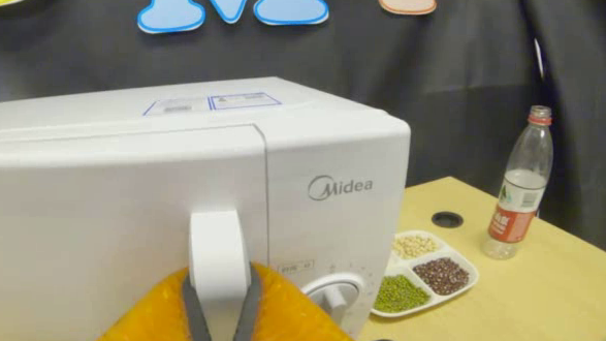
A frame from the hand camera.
How far would I have to move to get from pixel [338, 38] to pixel [471, 12] in a straight line? Answer in inches. No need to be exact.
Answer:
18 in
I'm checking: pixel [159, 6] further than 10 in from the camera?
Answer:
Yes
How far into the scene is pixel [471, 12], counting from the camera? Answer in inches. No need to be exact.
Answer:
29 in
